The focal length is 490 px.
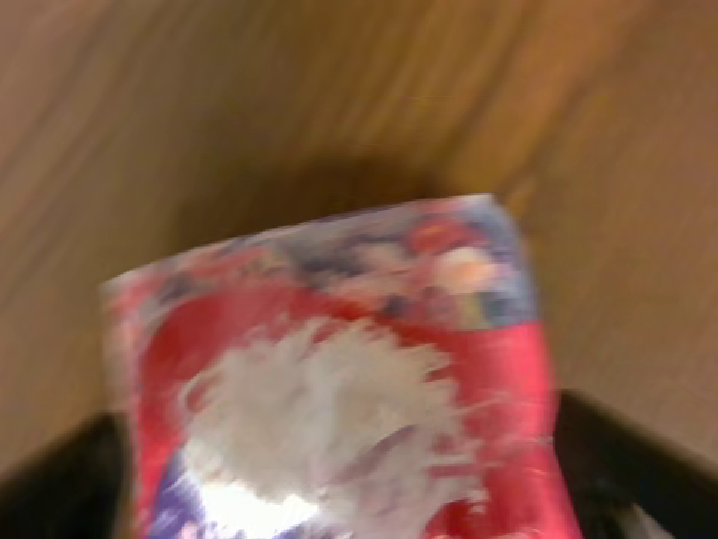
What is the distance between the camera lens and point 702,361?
0.563 feet

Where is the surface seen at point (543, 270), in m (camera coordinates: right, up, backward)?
(0.069, 0.000, -0.187)

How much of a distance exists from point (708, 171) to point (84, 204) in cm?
27.1

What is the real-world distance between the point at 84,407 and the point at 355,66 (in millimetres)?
201

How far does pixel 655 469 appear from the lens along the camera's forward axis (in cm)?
6.7

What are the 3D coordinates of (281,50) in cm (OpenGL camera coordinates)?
(-3.7, 10.5, -23.0)

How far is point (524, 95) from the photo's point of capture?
0.202 meters

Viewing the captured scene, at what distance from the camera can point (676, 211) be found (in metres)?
0.182

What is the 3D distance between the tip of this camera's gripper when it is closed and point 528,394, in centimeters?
6.2

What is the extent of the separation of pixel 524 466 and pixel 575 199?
107 mm

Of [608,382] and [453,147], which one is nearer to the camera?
[608,382]

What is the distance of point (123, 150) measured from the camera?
238 mm

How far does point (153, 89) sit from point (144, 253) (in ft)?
0.286

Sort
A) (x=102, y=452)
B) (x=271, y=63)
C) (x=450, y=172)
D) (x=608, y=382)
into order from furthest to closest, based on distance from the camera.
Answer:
(x=271, y=63)
(x=450, y=172)
(x=608, y=382)
(x=102, y=452)

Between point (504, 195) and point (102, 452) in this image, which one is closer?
point (102, 452)

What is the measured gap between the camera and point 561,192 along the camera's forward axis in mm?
192

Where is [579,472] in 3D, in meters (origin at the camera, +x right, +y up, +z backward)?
(0.035, -0.032, -0.079)

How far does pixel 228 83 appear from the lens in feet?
0.765

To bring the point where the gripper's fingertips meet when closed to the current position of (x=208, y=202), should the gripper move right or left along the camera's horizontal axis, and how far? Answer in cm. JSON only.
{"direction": "left", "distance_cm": 6.4}

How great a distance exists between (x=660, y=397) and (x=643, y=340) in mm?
19

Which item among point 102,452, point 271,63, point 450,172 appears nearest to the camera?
point 102,452

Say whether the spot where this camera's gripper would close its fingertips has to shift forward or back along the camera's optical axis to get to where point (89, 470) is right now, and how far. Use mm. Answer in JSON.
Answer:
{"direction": "back", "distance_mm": 24}

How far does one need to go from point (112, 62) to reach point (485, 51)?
0.191 meters

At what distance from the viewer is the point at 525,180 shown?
19.5 cm

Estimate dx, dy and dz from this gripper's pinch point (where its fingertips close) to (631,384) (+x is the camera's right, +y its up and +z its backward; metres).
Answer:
(0.101, -0.005, -0.080)

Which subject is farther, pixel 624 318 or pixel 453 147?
pixel 453 147

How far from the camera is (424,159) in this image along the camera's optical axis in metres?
0.205
